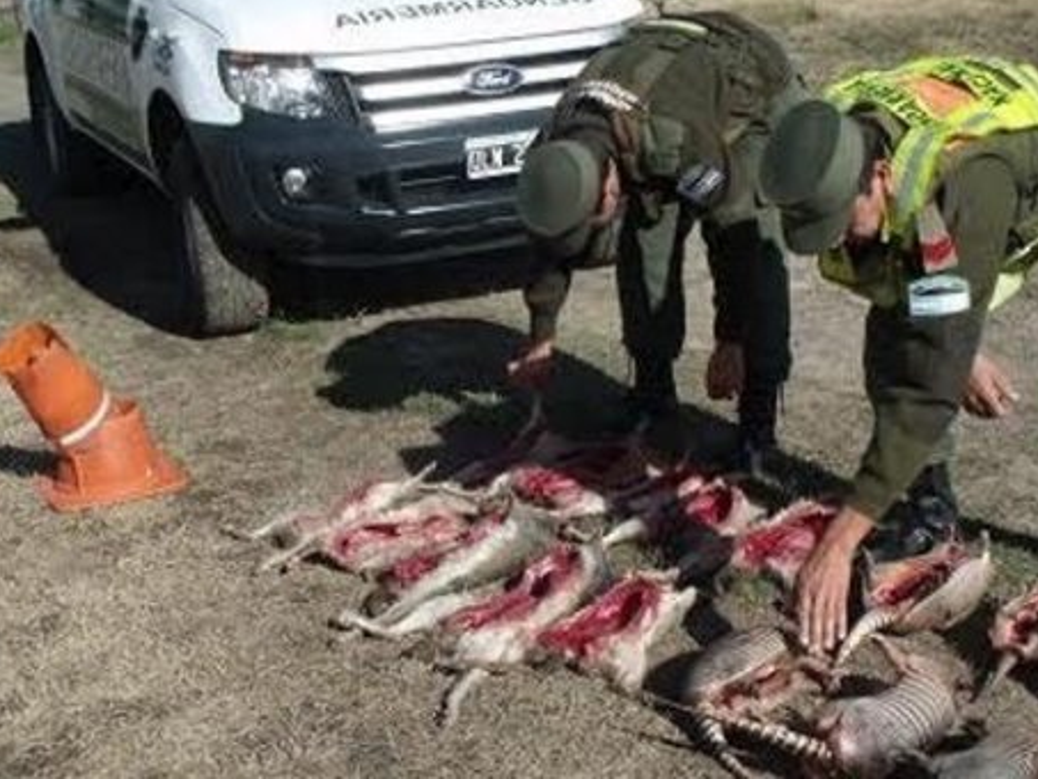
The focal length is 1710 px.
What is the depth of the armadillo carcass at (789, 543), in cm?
445.7
